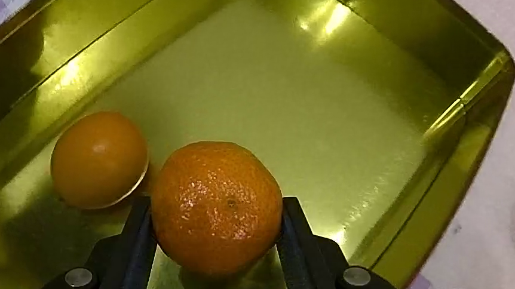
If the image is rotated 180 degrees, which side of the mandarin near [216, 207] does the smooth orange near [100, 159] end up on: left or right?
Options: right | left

right

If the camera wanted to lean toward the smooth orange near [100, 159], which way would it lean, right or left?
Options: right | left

left

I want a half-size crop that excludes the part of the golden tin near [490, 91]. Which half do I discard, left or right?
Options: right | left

right

